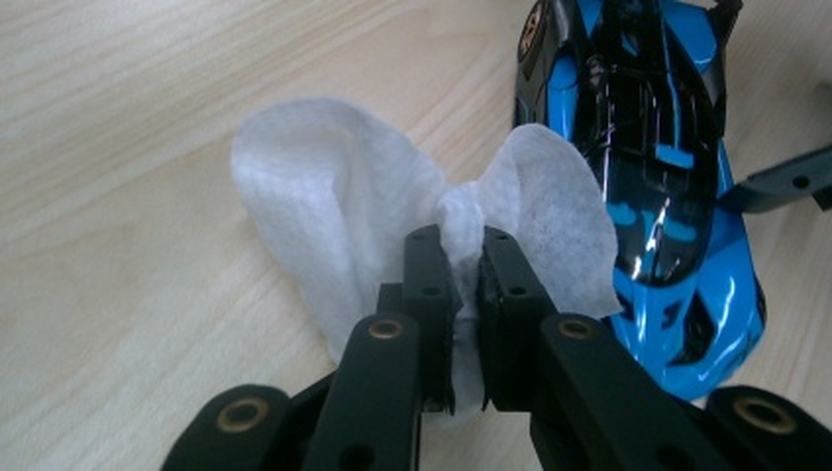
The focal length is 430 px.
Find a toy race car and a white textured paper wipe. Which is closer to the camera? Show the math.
Toy race car: pixel (623, 59), depth: about 12.3 cm
White textured paper wipe: pixel (342, 189), depth: about 9.0 cm
Compare the depths: 9.0 < 12.3
Closer: white textured paper wipe
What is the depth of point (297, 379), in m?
0.103
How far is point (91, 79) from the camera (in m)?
0.119
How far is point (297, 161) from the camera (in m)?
0.087
